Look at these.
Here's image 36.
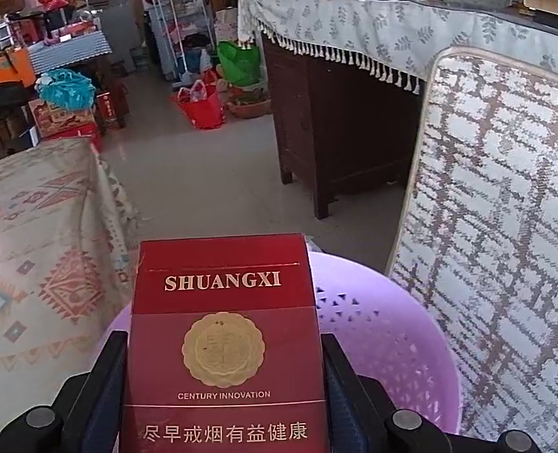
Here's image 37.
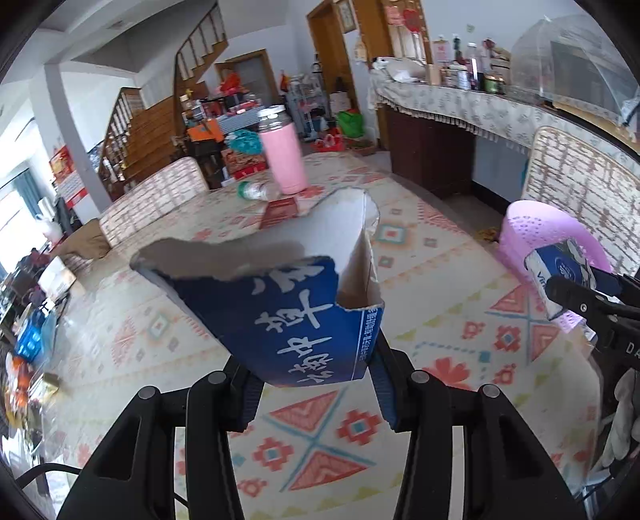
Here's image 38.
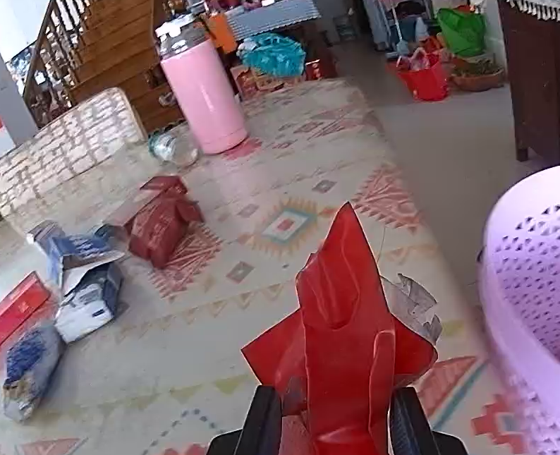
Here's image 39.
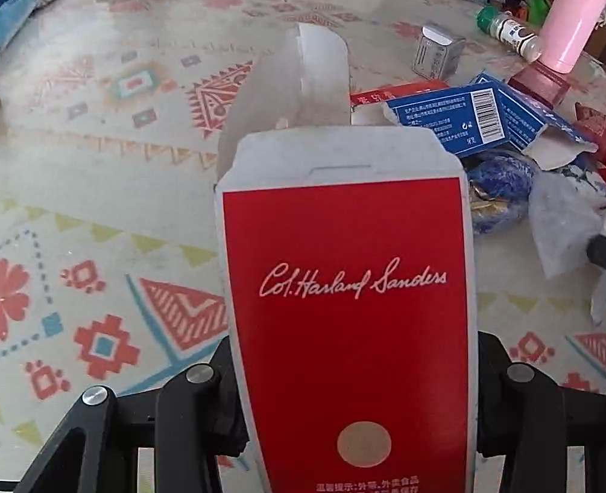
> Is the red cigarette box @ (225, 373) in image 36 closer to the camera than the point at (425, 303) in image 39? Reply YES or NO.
NO
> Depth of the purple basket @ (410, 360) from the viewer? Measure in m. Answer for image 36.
0.252 m
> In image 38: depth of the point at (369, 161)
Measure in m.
0.397 m
